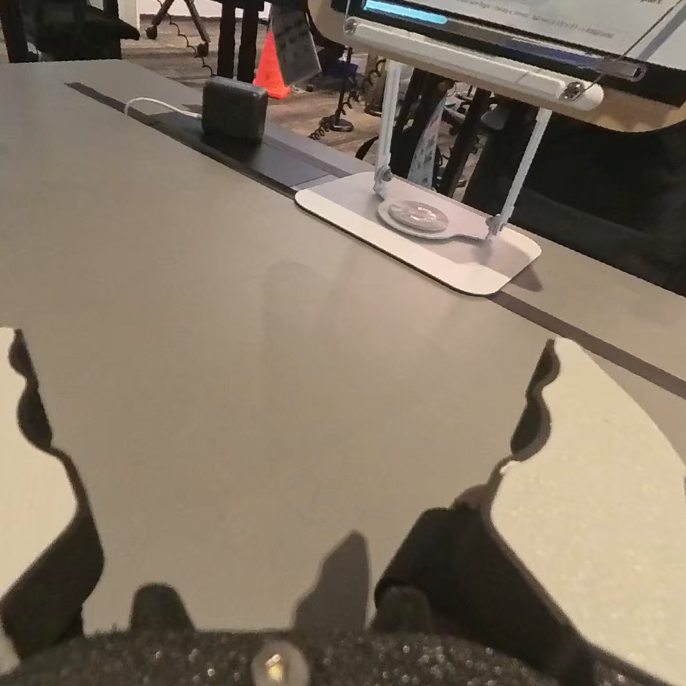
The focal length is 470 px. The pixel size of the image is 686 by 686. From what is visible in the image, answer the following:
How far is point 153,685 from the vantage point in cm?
4.5

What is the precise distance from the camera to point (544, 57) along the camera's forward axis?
0.356 metres

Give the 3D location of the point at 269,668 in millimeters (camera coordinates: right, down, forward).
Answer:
(-9, 35, 50)

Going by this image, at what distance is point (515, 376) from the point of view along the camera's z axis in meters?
0.349

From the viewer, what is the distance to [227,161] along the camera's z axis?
538mm

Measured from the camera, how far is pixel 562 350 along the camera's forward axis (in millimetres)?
116

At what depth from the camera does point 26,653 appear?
0.057 m

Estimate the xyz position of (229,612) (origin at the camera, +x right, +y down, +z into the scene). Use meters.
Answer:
(-0.048, 0.108, 0.184)

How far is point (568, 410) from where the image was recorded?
9.8 centimetres

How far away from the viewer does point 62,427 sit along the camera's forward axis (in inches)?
8.84

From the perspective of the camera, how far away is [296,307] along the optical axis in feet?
1.153
